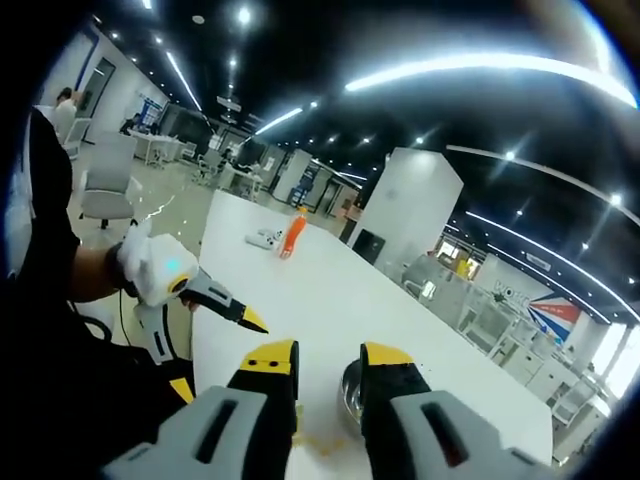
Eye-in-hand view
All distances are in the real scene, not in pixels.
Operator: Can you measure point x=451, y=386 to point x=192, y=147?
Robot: Close to 7.86 m.
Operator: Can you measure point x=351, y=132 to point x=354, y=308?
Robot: Close to 4.32 m.
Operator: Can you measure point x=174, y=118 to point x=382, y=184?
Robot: Close to 7.01 m.
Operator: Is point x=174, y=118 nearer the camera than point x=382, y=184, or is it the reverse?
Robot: Going with point x=382, y=184.
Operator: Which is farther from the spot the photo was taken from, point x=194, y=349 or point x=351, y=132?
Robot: Point x=351, y=132, it's more distant.
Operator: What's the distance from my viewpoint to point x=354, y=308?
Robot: 0.73 m, roughly.
